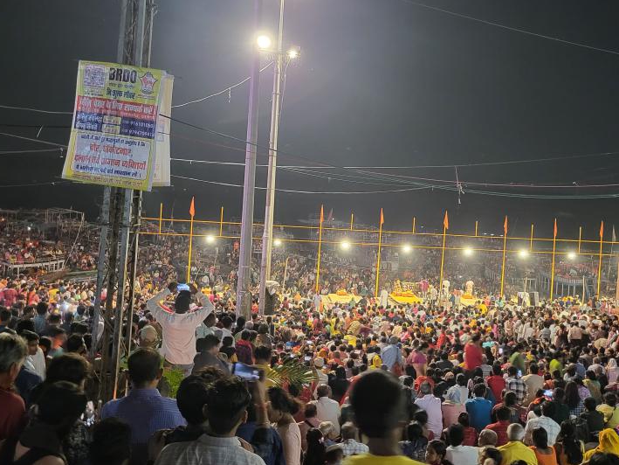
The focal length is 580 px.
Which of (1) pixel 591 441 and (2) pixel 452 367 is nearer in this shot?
(1) pixel 591 441

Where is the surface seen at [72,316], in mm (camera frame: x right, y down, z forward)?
(-4720, 1670, 11956)

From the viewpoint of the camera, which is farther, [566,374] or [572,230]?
[572,230]

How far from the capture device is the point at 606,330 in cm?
1609

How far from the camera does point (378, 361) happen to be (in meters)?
10.9

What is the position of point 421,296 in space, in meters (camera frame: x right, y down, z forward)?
(5.51, 3.15, 28.42)

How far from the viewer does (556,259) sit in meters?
43.9

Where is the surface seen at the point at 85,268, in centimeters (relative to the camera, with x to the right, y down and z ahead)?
(-1100, 176, 2935)

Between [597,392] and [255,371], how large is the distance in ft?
22.3

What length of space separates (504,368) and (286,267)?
74.0 ft

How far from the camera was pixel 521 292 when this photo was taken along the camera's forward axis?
3137 cm

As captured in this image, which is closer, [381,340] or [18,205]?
[381,340]

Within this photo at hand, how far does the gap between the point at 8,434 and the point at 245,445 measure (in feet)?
5.47

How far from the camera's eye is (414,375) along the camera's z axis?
9.02 m

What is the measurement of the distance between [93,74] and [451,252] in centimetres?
3540

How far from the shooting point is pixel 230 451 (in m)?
2.77

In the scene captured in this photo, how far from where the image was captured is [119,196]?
24.2ft

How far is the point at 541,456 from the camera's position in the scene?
17.6ft

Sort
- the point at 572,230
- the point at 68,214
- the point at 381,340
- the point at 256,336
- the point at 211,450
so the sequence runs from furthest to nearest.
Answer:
1. the point at 572,230
2. the point at 68,214
3. the point at 381,340
4. the point at 256,336
5. the point at 211,450

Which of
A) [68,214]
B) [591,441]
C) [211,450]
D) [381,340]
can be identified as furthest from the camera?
[68,214]

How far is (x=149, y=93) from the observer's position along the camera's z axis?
6.98m

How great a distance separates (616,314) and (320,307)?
35.6ft

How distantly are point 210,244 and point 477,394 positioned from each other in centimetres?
3040
